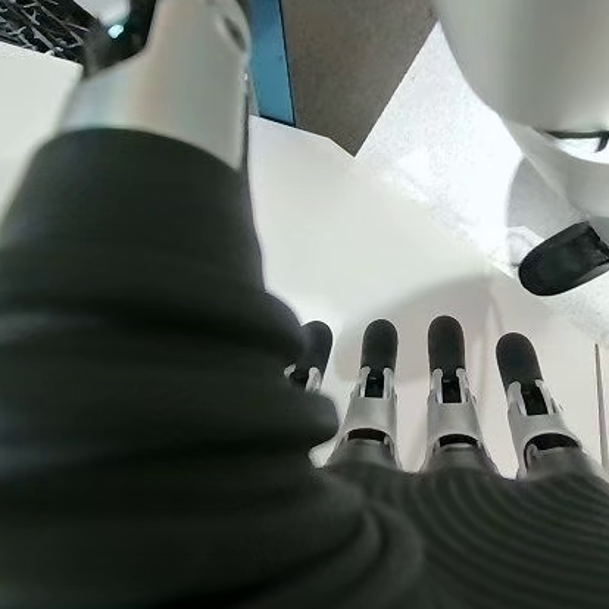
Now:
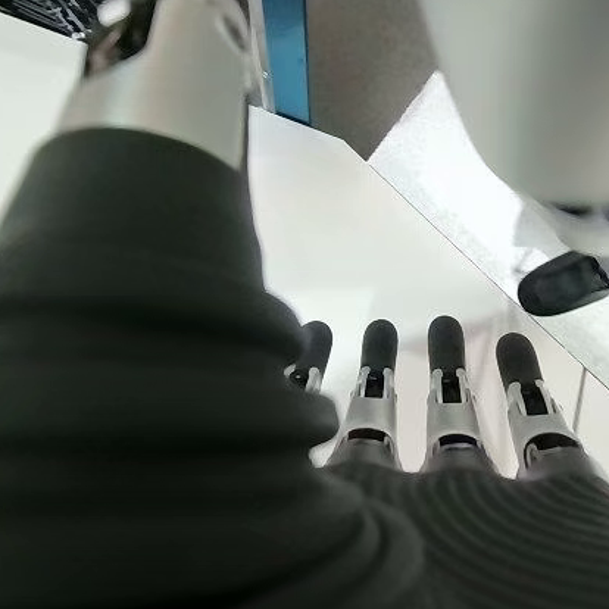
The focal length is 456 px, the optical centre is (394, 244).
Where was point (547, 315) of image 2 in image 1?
[550, 294]
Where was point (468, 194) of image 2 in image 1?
[460, 182]
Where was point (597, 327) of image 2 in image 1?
[602, 301]
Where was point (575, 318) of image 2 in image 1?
[579, 294]
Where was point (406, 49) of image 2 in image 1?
[383, 40]
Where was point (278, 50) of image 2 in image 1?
[256, 51]
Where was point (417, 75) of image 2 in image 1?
[396, 66]
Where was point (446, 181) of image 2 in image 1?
[436, 170]
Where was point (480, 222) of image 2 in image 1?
[475, 209]
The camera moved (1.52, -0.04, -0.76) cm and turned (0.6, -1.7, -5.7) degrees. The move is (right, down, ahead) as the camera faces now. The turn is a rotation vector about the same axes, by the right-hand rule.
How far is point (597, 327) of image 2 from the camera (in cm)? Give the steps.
Same point in image 1: (602, 301)
Lens distortion: small
Without the rotation = (602, 301) rotated by (-0.6, 1.7, 5.7) degrees = (612, 328)
Shift in x = 612 − 597 = 15 px
Pixels from centre = 612 − 394 = 218 px
Depth = (focal length × move right − pixels from centre × move ahead) / shift = (456 × 1.52 − 218 × (-0.76)) / 15 = (693.12 − (-165.68)) / 15 = 858.8 / 15 = 57.3 cm
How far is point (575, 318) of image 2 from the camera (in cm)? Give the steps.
Same point in image 1: (579, 294)
Lens distortion: small
Without the rotation = (579, 294) rotated by (-0.6, 1.7, 5.7) degrees = (589, 319)
Shift in x = 589 − 575 = 14 px
Pixels from centre = 589 − 394 = 195 px
Depth = (focal length × move right − pixels from centre × move ahead) / shift = (456 × 1.52 − 195 × (-0.76)) / 14 = (693.12 − (-148.2)) / 14 = 841.32 / 14 = 60.1 cm
